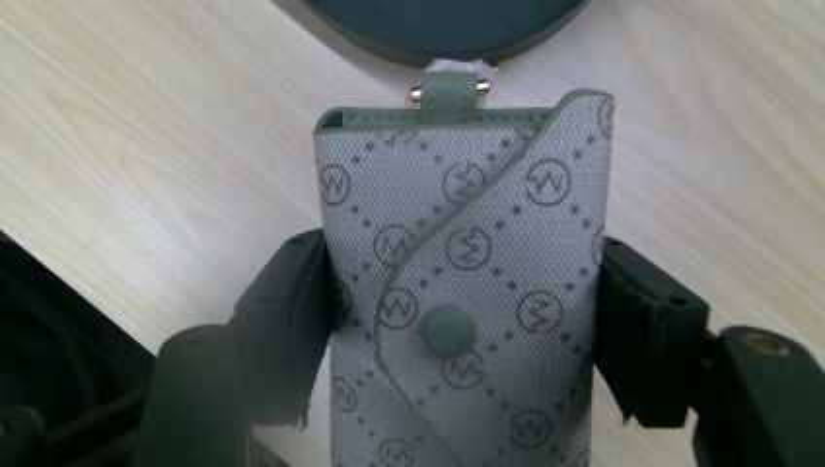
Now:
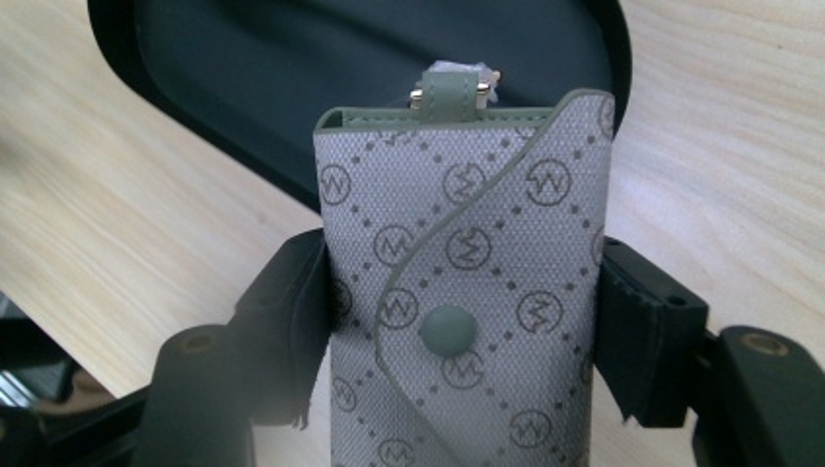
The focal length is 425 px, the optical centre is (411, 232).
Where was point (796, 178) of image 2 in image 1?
[806, 24]
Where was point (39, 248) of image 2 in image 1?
out of view
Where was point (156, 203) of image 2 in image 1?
out of view
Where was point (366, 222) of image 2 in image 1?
moved
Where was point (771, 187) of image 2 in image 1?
[779, 32]
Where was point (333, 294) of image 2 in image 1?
on the gripper
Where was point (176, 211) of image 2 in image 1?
out of view
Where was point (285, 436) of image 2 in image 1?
[205, 263]
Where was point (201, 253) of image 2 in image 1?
[99, 27]
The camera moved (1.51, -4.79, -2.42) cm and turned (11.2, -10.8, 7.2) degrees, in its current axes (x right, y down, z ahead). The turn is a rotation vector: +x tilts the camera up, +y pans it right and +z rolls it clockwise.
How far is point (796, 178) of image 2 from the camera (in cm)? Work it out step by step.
Same point in image 1: (806, 24)
Lens distortion: small
With the camera's turn undone = (806, 24) rotated by (-11.2, 10.8, -7.2) degrees = (907, 31)
Disparity in y = 31 − 178 = -147 px
Pixels from centre = 31 − 232 = -201 px
Depth = (focal length × move down − pixels from centre × move ahead) / disparity = (425 × (-4.79) − (-201) × (-2.42)) / (-147) = (-2035.75 − 486.42) / (-147) = -2522.17 / (-147) = 17.2 cm
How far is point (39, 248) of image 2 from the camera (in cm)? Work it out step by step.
Same point in image 1: out of view, so can't triangulate
Estimated depth ≈ 28.3 cm
